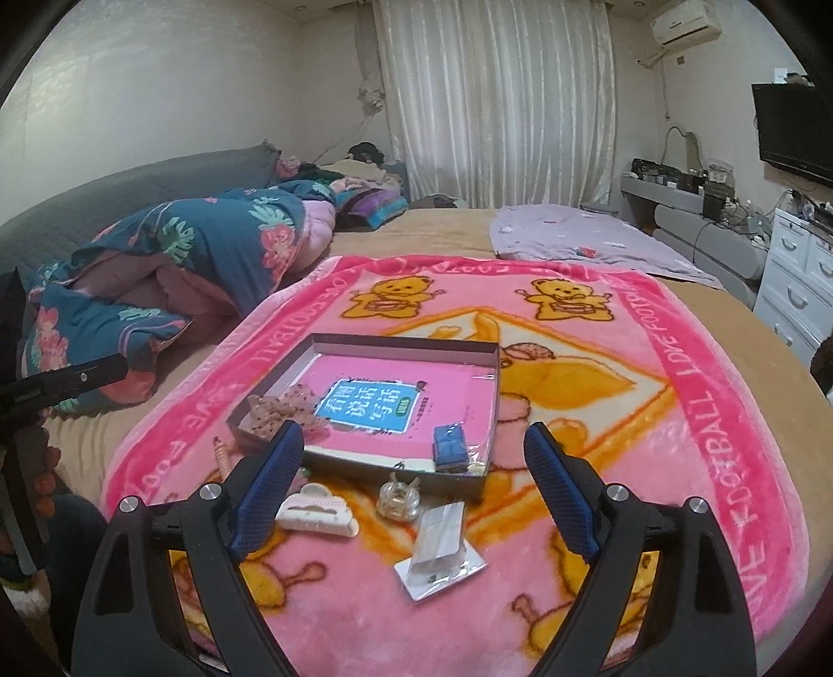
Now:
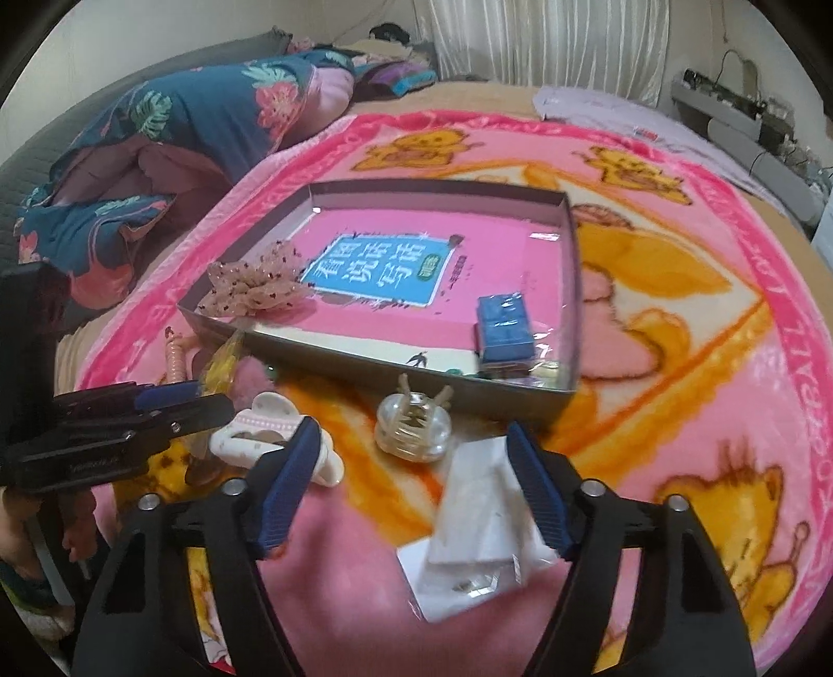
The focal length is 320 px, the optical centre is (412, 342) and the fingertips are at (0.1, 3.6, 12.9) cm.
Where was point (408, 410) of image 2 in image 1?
[396, 491]
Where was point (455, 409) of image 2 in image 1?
[422, 491]
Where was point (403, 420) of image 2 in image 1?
[394, 495]
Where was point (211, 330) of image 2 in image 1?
[253, 442]
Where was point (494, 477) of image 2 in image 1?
[444, 522]
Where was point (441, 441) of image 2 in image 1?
[415, 506]
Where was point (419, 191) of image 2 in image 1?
[394, 346]
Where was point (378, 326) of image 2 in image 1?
[373, 446]
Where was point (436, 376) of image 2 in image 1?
[411, 473]
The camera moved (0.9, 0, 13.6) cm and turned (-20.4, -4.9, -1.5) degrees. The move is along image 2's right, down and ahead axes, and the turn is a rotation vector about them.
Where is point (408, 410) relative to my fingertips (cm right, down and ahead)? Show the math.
Match in image 1: (396, 491)
Lens distortion: too large to triangulate
Depth ≈ 14.1 cm
Right of the camera = (x - centre x) · depth / focal length = (408 - 412) · 14.1 / 320 = -0.2 cm
Down from the camera = (y - centre y) · depth / focal length = (410 - 342) · 14.1 / 320 = 3.0 cm
From the fingertips = (right, down, depth) - fingertips = (-0.2, 3.0, 14.1) - (0.1, 3.6, 12.9) = (-0.3, -0.6, 1.2) cm
Between the fingers? maybe
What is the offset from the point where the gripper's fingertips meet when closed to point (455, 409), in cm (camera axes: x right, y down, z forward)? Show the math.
Match in image 1: (422, 491)
Lens distortion: too large to triangulate
Depth ≈ 16.9 cm
Right of the camera = (x - centre x) · depth / focal length = (455 - 412) · 16.9 / 320 = 2.3 cm
Down from the camera = (y - centre y) · depth / focal length = (409 - 342) · 16.9 / 320 = 3.5 cm
From the fingertips = (right, down, depth) - fingertips = (2.3, 3.5, 16.9) - (0.1, 3.6, 12.9) = (2.2, -0.1, 4.0) cm
Between the fingers? no
